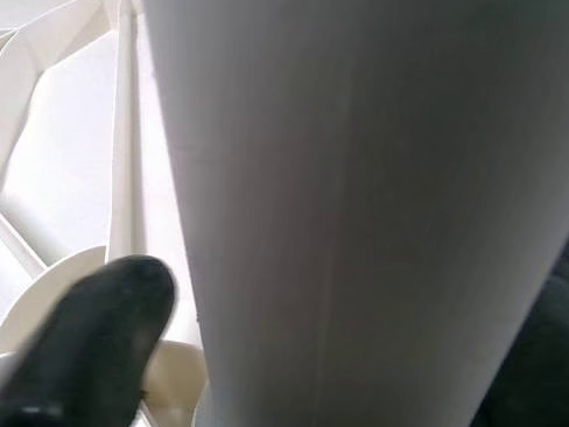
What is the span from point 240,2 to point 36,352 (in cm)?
4.8

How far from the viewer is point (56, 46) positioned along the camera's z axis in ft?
1.060

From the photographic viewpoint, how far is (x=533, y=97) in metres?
0.043

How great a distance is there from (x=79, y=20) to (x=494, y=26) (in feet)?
1.255

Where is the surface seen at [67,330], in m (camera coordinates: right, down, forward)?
(-0.029, 0.016, 0.062)

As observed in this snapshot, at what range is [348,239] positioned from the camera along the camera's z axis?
49mm

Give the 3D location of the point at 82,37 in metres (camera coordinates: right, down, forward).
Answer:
(-0.146, -0.126, 0.336)

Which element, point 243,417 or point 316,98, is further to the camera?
point 243,417

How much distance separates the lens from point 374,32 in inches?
1.57

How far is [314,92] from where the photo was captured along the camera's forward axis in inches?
1.67

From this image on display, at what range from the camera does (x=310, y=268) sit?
2.03 inches

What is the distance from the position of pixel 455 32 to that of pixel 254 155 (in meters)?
0.020

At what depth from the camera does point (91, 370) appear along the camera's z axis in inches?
2.33

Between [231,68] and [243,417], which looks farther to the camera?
[243,417]

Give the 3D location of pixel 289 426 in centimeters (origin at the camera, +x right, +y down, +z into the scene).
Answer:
(0.1, 2.8, 6.1)

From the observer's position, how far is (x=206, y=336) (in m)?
0.064

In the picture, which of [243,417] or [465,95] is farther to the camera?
[243,417]

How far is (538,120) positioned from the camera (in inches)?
1.75
